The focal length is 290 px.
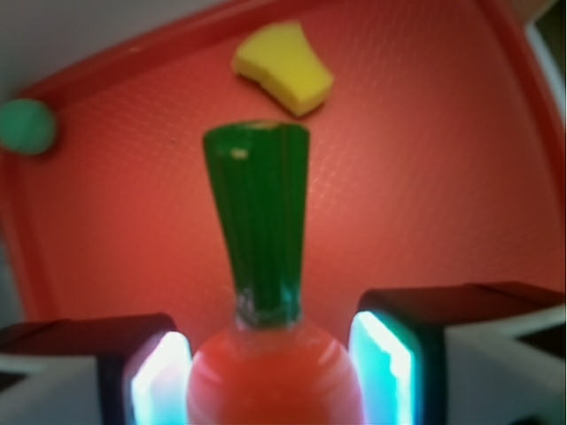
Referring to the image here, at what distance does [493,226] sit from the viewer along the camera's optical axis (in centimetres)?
19.3

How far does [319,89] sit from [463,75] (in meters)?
0.106

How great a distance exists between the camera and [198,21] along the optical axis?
0.628 feet

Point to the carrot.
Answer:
(266, 354)

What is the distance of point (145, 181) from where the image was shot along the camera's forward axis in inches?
8.10

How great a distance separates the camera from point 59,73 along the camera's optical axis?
198 millimetres

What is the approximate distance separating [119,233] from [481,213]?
0.255m

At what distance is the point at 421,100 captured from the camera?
195 mm

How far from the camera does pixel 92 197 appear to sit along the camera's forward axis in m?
0.208

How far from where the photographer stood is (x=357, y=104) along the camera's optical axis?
0.646 feet

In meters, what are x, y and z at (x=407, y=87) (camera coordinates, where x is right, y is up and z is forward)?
(0.095, 0.089, 0.195)

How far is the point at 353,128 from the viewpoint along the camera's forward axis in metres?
0.197

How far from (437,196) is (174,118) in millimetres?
190

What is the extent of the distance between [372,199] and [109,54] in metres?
0.208

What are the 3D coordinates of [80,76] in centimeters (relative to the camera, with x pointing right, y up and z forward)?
(-13.4, 9.9, 19.6)
